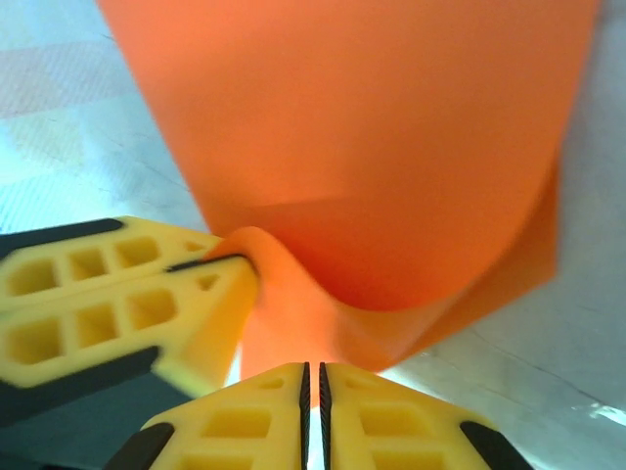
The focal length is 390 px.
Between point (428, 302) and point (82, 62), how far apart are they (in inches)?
5.57

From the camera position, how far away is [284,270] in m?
0.104

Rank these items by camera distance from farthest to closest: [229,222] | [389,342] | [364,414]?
1. [229,222]
2. [389,342]
3. [364,414]

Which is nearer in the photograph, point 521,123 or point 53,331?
point 521,123

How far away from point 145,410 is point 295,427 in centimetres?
4.6

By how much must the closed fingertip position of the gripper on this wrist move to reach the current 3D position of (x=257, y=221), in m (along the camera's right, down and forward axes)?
(-0.015, -0.039, 0.011)

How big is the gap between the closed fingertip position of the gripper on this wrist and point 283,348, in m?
0.030

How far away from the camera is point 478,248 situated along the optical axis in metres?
0.065

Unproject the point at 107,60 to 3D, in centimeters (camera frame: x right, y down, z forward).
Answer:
(-6.5, -5.7, 12.3)

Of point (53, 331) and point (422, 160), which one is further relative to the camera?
point (53, 331)

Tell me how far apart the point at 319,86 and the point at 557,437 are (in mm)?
81

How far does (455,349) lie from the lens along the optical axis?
0.080 meters

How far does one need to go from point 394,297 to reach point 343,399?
0.024 metres

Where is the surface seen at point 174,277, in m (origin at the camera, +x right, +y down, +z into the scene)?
(-0.035, 0.011, 0.099)

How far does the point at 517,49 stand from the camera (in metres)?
0.049

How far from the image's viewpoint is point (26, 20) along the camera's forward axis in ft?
0.495

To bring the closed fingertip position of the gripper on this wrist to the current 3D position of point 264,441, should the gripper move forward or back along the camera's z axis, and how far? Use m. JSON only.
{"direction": "back", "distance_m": 0.034}

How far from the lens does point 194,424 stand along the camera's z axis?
2.48 inches

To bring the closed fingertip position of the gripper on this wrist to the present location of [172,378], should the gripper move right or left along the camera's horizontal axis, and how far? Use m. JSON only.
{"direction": "left", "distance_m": 0.032}

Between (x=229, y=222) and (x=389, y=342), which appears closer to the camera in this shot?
(x=389, y=342)

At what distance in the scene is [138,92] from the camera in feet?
0.391

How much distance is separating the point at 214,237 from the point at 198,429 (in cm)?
6.0

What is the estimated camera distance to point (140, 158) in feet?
0.455

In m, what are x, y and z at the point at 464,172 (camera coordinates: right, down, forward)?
(0.025, -0.010, 0.061)

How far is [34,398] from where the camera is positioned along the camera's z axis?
73 mm

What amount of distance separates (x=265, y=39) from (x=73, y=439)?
92 millimetres

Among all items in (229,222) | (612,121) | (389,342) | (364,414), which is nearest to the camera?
(612,121)
